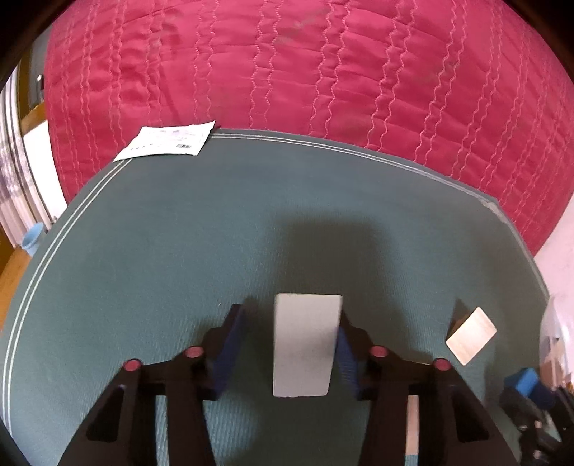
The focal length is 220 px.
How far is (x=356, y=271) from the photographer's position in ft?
0.535

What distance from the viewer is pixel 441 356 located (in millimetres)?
121

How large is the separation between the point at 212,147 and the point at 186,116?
0.403 feet

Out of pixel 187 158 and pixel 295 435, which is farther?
pixel 187 158

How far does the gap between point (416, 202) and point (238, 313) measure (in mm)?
255

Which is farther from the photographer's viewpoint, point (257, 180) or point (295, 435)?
point (257, 180)

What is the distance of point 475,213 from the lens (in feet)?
0.902

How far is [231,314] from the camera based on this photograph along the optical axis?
105 mm

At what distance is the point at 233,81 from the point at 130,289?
1.073 feet

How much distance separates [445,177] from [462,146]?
0.082 meters

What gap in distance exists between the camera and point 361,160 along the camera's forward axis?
29.6 cm

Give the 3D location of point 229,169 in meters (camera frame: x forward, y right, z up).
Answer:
(0.235, -0.068, 0.094)

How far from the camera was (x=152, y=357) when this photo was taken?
4.01 inches

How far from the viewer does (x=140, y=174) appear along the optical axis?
21.7cm

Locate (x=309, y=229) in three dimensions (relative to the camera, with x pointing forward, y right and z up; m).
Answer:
(0.186, 0.017, 0.018)

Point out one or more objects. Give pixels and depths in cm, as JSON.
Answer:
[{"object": "slab", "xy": [305, 346], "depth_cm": 9.8}, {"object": "paper slip", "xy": [166, 142], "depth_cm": 26.3}]

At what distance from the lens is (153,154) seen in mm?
249

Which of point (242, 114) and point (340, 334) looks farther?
point (242, 114)
